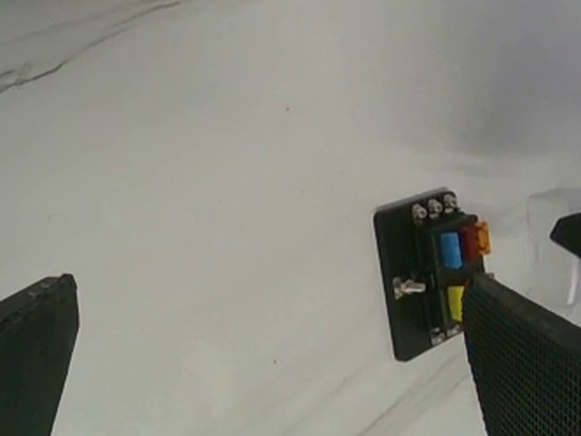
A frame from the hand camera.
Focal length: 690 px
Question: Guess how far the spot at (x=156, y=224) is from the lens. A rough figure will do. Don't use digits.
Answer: Twenty-nine centimetres.

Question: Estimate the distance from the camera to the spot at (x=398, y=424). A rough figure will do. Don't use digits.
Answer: Thirty-eight centimetres.

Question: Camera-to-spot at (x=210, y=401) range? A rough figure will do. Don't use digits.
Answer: Thirty centimetres.

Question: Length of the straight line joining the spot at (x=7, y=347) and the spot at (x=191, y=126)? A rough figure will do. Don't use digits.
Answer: Nineteen centimetres.

